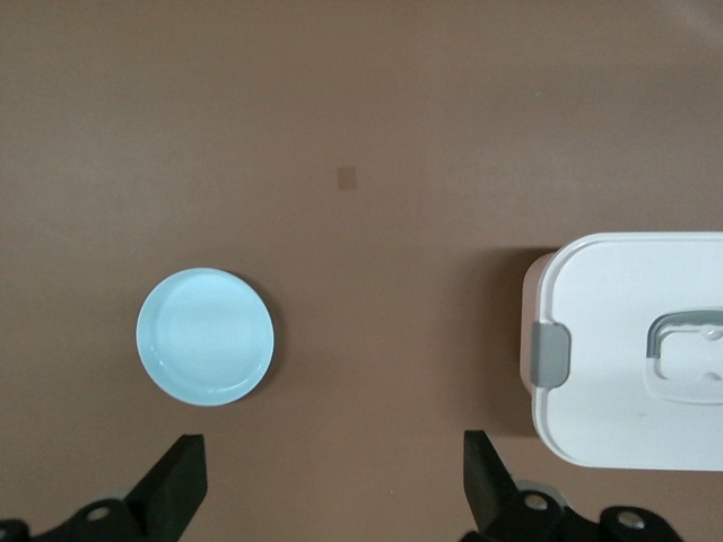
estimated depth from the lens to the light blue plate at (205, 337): 0.592 meters
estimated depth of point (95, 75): 0.570 meters
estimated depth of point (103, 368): 0.606 meters
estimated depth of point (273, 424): 0.603 meters
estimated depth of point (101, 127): 0.575 meters
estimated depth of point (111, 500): 0.109 meters
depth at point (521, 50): 0.546 meters
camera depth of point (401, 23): 0.549 meters
